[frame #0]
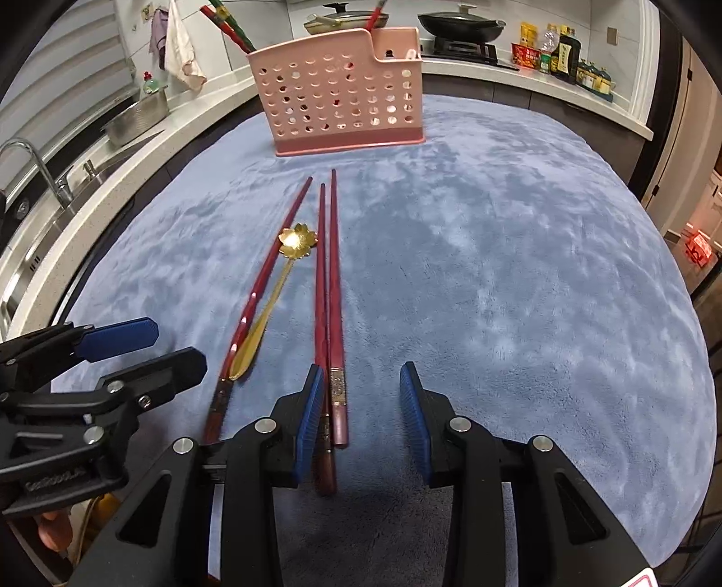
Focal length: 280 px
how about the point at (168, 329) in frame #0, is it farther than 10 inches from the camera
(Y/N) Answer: N.
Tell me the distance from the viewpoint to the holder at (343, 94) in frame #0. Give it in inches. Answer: Roughly 9.2 inches.
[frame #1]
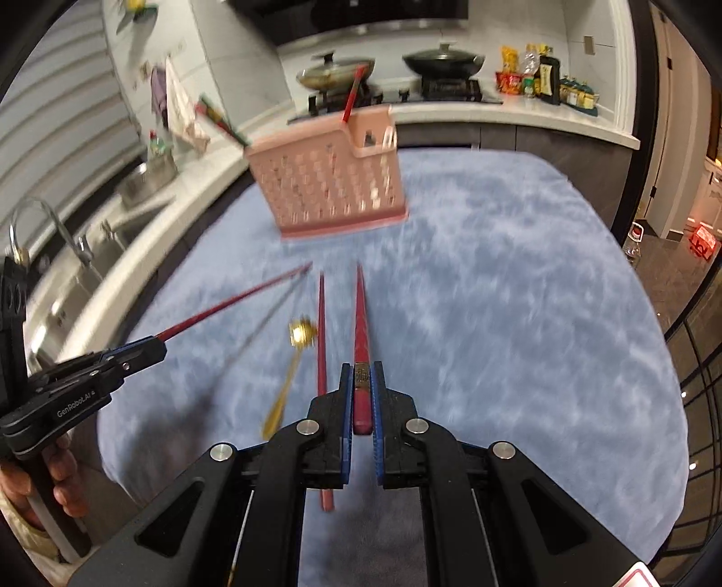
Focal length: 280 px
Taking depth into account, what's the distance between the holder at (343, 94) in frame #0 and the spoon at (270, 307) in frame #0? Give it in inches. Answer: Somewhere around 9.2 inches.
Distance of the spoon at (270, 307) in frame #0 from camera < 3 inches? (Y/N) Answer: N.
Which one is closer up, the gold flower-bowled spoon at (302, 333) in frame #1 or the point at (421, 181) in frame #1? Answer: The gold flower-bowled spoon at (302, 333) in frame #1 sits closer.
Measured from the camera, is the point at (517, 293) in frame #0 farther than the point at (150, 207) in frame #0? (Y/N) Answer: N.
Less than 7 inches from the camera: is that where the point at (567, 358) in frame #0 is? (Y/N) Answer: Y.
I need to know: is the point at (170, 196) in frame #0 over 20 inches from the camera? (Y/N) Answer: N.
